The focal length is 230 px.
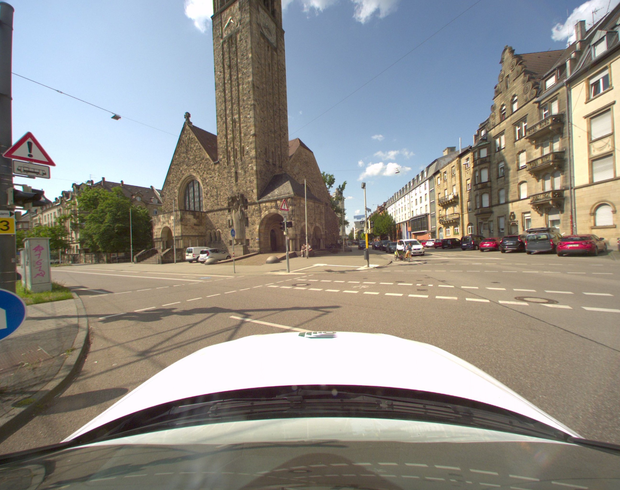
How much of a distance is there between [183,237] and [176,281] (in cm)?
2162

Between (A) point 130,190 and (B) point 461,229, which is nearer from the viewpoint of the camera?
(B) point 461,229

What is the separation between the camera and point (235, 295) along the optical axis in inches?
301

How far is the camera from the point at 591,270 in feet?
32.8

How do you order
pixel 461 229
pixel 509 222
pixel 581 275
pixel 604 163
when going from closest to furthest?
pixel 581 275 < pixel 604 163 < pixel 509 222 < pixel 461 229

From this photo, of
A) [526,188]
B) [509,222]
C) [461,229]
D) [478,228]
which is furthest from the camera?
[461,229]

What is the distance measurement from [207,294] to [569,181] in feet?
105

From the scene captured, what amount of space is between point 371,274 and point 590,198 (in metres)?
23.4

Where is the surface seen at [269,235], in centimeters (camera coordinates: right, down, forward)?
(-579, -103, 2982)

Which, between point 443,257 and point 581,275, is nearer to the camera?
point 581,275

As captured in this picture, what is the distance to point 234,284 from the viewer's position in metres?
10.2

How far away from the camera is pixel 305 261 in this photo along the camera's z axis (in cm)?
1990

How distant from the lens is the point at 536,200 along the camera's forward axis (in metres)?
24.6

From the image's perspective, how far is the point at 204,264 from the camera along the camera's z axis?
938 inches

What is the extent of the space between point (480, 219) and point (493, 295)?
36.8 m

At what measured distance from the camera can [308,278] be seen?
11019 mm

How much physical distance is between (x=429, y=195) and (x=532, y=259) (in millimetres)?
44379

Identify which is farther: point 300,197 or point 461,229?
point 461,229

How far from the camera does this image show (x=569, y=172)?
72.1 feet

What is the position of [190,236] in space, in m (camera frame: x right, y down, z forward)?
(-16.77, -0.93, 31.54)

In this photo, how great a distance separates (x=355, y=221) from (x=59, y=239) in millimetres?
47045

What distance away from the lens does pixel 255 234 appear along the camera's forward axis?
93.7ft

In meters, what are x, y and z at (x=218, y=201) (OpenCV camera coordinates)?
(-13.08, -5.74, 31.80)
